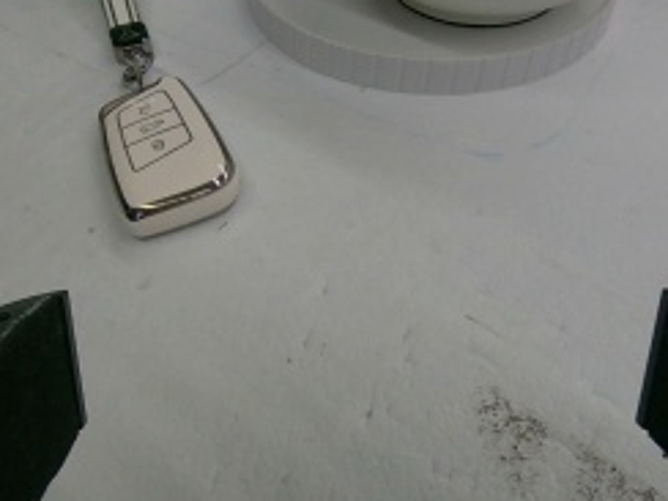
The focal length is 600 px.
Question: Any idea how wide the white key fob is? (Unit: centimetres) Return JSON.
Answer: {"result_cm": 3.7}

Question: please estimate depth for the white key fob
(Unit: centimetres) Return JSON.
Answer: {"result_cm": 19.3}

